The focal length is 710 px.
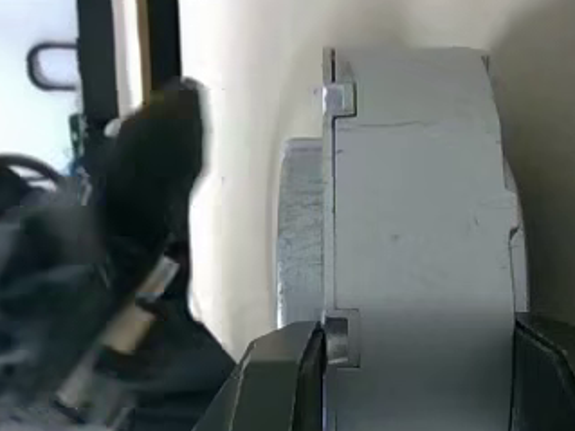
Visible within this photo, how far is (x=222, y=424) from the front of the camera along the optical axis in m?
0.072

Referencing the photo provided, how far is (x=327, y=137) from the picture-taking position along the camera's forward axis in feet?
0.329

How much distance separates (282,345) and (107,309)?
0.368ft

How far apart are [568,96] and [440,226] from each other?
4.6 centimetres

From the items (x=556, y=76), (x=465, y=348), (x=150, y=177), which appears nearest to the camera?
(x=465, y=348)

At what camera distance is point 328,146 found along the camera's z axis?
9.9cm

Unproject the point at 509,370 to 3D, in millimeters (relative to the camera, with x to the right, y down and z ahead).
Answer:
(29, 20, 89)

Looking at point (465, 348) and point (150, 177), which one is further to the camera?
point (150, 177)

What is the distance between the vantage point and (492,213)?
0.092 meters

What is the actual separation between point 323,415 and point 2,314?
12.1cm

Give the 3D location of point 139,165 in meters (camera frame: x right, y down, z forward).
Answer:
(-0.034, -0.011, 0.168)

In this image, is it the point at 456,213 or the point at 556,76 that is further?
the point at 556,76

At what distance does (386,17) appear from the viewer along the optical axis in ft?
0.641

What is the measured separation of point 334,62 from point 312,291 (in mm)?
37

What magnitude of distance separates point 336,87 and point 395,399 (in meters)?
0.045

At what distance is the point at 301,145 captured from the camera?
112mm

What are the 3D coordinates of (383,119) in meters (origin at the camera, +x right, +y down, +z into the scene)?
(0.014, -0.013, 0.101)

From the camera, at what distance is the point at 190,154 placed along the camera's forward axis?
0.170 meters

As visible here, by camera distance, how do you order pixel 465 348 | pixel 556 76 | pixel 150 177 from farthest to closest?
1. pixel 150 177
2. pixel 556 76
3. pixel 465 348

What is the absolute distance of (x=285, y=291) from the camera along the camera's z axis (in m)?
0.099

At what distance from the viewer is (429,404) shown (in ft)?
0.299

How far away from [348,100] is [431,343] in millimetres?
37
